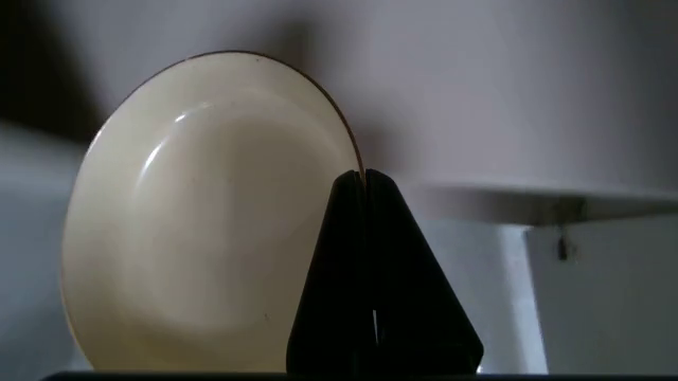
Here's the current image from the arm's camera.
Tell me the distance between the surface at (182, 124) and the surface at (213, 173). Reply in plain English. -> That's roughly 0.031 m.
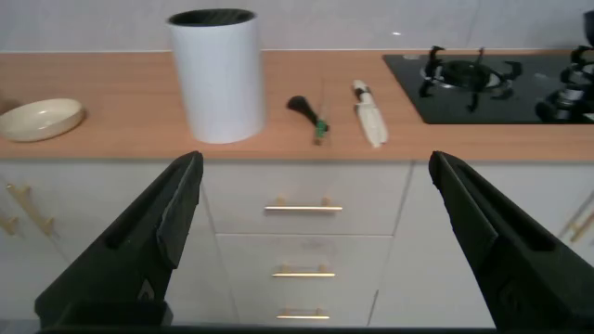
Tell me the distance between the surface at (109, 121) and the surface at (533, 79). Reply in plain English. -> That's roughly 0.935 m.
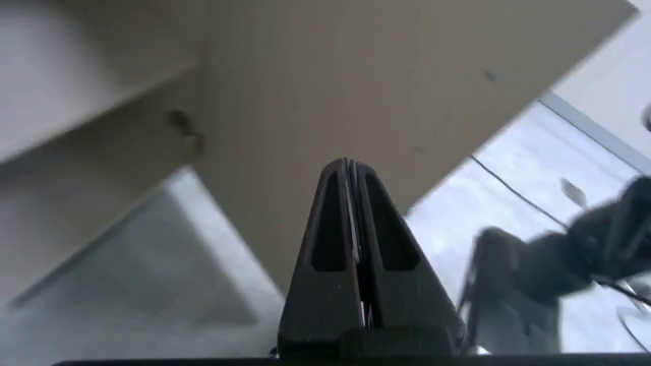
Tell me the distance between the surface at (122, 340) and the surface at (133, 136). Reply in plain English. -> That's roughly 0.406 m.
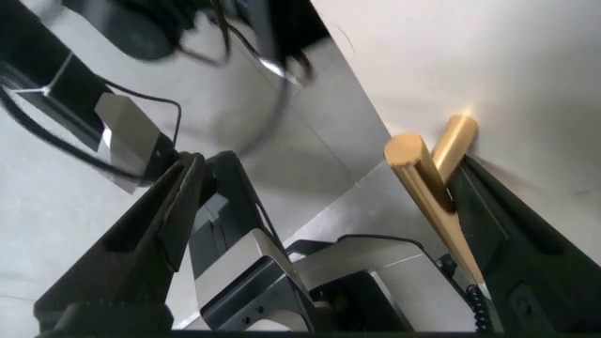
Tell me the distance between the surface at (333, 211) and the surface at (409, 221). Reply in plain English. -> That's roughly 0.239 m.
